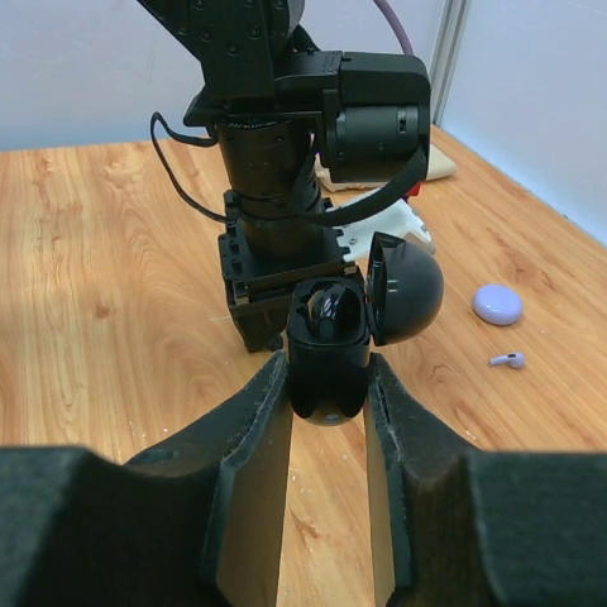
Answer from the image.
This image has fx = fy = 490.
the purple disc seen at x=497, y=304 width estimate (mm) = 49
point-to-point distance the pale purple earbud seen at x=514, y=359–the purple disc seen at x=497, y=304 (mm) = 66
